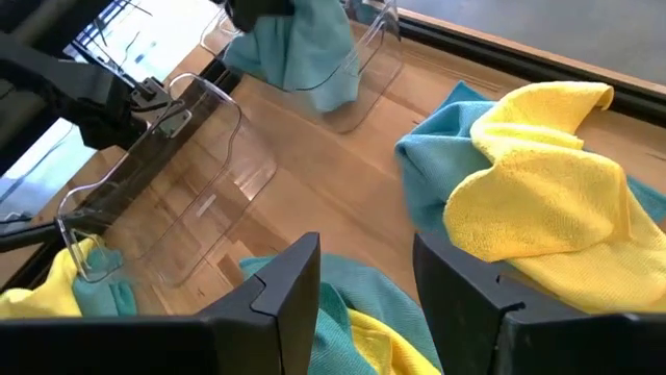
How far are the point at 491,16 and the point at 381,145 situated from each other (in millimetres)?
1466

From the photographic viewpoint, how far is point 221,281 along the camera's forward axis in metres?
0.426

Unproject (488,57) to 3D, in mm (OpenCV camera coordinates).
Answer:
(179, -156, 405)

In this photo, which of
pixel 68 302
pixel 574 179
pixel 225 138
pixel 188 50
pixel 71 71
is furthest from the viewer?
pixel 188 50

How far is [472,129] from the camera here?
319 mm

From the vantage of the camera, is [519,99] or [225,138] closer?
[519,99]

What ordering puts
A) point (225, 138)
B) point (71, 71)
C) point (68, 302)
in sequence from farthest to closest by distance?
point (225, 138), point (71, 71), point (68, 302)

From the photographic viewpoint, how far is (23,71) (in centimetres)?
39.3

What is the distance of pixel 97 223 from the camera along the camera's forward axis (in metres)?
0.526

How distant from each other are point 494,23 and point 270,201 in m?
1.516

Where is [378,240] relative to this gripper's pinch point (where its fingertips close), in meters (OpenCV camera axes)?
(0.032, 0.039, 0.265)

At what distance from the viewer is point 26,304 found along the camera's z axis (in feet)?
1.273

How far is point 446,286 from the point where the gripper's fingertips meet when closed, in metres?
0.033

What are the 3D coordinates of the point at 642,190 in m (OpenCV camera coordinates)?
(0.268, 0.002, 0.296)

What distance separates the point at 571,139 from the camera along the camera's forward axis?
0.285 meters

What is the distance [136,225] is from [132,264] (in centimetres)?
6.4

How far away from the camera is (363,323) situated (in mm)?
305

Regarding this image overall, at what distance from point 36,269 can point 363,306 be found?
57.1 centimetres

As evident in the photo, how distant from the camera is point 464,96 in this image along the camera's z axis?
40.1 centimetres

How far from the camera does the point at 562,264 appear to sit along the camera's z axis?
276mm

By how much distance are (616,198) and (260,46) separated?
39.6 cm

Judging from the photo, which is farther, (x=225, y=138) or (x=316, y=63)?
(x=225, y=138)

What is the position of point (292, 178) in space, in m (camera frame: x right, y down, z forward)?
(-0.063, -0.012, 0.452)

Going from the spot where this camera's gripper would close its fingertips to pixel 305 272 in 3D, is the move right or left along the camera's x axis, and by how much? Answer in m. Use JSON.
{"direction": "left", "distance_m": 0.018}

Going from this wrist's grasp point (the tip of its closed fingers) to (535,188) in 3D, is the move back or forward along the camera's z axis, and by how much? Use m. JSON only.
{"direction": "forward", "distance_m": 0.161}

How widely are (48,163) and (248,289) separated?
3.049m

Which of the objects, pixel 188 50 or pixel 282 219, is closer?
pixel 282 219
